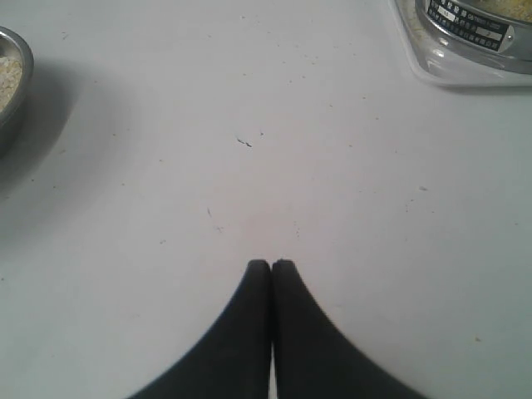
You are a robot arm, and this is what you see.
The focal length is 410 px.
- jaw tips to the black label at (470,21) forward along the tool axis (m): 0.274
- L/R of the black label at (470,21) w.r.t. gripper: right
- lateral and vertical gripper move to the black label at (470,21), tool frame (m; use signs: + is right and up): 0.172, 0.076
